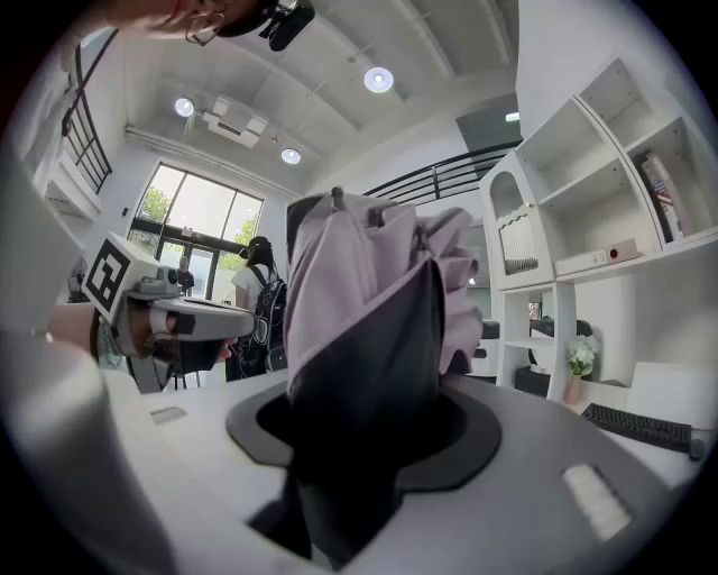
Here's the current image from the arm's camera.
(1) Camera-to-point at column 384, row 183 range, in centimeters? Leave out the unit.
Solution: 313
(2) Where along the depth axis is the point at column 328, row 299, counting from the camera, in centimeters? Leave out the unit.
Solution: 7
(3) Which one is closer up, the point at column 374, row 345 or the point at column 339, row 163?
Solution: point at column 374, row 345
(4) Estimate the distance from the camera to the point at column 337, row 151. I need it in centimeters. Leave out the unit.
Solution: 407
